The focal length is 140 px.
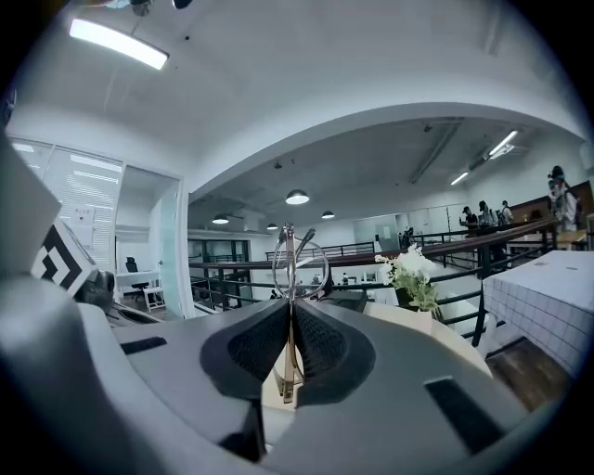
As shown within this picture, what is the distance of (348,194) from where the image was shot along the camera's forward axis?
4.741 m

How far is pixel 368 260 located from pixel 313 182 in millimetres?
3752

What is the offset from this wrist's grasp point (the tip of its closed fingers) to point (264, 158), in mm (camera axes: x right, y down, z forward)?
(-290, -782, 1154)

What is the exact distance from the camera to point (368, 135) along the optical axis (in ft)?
7.635

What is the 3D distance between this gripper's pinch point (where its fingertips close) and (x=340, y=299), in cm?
59.2

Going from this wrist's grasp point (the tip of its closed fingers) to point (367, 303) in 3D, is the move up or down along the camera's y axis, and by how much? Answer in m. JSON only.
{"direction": "down", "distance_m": 0.310}

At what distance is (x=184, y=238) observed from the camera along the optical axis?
170.6 cm

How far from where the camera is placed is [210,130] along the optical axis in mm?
1557

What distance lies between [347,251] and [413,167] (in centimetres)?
349.9

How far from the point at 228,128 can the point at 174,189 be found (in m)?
1.177

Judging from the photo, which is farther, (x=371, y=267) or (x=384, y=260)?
(x=371, y=267)

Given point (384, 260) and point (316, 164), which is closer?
point (384, 260)

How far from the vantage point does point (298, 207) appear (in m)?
5.502

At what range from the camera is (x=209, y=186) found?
1604mm

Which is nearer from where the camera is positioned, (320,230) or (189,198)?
(189,198)

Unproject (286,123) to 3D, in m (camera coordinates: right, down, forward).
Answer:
(-0.071, -0.954, 1.048)

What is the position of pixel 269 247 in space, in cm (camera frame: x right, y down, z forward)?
(-120.4, 69.7, 668.8)

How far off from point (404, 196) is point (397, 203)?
349 mm

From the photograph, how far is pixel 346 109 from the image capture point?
0.818 meters

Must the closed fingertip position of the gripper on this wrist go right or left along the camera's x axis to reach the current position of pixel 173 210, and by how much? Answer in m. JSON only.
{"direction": "left", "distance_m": 1.757}

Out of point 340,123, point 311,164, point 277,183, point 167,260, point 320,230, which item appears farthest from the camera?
point 320,230

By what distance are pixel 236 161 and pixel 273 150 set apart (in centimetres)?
42.0

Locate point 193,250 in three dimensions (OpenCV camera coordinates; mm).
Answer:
(-3617, 619, 4387)

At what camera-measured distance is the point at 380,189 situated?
14.051ft

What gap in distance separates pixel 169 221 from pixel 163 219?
14.4cm

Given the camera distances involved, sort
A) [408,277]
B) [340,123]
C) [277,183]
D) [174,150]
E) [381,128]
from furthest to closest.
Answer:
[277,183]
[381,128]
[174,150]
[340,123]
[408,277]

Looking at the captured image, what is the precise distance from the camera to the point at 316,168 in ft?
11.338
